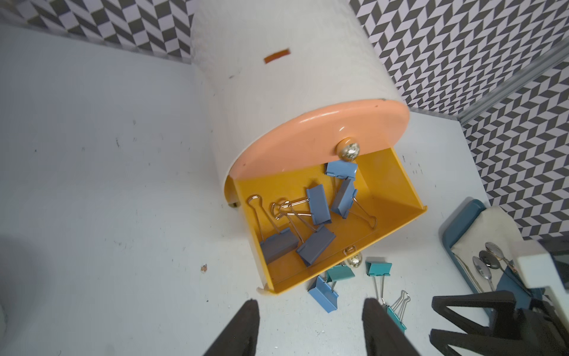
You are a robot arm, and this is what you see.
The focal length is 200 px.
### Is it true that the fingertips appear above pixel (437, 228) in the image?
no

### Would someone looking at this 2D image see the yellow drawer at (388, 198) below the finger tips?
no

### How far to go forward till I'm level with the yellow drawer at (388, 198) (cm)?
roughly 20.8 cm

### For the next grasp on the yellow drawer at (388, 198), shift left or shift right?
right

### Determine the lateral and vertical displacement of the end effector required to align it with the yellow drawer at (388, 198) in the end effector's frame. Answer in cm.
right by 13.5 cm; down by 6.1 cm

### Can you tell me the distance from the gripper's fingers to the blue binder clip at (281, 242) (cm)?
roughly 15.8 cm

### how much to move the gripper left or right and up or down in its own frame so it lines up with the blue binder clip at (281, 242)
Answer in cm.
left by 2.4 cm; down by 8.0 cm

